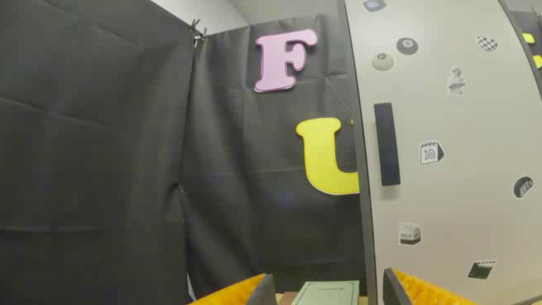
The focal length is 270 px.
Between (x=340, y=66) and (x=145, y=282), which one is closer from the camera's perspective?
(x=145, y=282)

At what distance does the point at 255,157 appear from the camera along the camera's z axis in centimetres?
105.5

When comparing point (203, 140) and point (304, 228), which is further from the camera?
point (203, 140)

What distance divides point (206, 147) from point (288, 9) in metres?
2.41

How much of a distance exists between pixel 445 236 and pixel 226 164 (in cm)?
87.7

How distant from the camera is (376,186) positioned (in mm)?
418

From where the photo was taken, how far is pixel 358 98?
1.486 feet

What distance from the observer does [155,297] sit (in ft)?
2.68

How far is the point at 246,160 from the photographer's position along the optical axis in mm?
1067

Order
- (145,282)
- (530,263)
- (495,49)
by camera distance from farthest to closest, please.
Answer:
(145,282)
(495,49)
(530,263)

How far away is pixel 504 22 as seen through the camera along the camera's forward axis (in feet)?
1.09

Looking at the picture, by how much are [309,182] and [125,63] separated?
0.93 metres

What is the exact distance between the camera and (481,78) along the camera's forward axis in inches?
14.04

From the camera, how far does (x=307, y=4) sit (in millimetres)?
2511

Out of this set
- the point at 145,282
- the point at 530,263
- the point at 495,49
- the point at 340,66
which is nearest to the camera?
the point at 530,263

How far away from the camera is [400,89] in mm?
418

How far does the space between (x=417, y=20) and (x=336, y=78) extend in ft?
2.00

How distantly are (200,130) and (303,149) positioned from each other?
481mm

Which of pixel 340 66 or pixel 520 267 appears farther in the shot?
pixel 340 66

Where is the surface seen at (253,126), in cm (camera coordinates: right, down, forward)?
(-7.6, -11.9, 109.2)

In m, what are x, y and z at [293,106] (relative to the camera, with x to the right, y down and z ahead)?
(0.089, -0.209, 1.056)

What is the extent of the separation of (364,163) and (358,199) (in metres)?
0.50

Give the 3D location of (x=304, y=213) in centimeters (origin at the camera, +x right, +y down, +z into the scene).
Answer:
(11.7, 25.4, 94.8)
